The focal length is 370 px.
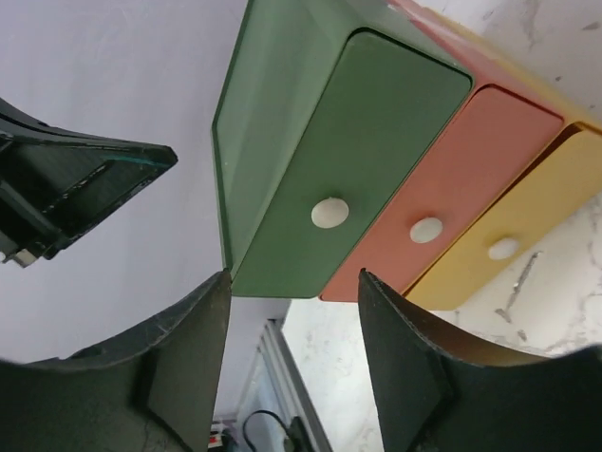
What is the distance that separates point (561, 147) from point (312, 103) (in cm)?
15.0

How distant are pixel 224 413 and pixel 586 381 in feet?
3.077

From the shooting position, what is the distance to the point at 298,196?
0.664 ft

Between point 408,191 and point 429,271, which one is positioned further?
point 429,271

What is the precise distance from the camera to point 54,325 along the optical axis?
0.616 m

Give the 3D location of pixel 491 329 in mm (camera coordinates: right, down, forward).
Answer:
(162, 88, 314)

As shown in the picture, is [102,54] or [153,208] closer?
[102,54]

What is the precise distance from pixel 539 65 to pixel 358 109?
0.230m

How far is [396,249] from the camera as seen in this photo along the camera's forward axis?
0.852 ft

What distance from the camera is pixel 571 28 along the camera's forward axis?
0.945ft

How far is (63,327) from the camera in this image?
24.49 inches

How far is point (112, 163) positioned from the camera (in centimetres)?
22.6

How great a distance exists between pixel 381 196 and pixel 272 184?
6.3 cm

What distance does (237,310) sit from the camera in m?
0.740

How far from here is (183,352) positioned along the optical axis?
8.7cm

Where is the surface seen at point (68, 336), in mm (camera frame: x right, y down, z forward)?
(-402, 192, 634)

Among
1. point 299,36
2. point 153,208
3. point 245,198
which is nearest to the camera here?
point 299,36

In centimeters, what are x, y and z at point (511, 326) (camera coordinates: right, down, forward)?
(17.0, 8.1, 29.8)

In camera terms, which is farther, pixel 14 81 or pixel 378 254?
pixel 14 81

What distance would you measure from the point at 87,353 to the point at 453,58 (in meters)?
0.186

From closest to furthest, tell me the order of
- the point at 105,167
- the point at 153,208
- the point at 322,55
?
the point at 322,55, the point at 105,167, the point at 153,208

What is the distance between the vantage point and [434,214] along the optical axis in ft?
0.788

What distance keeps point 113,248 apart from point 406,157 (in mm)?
538
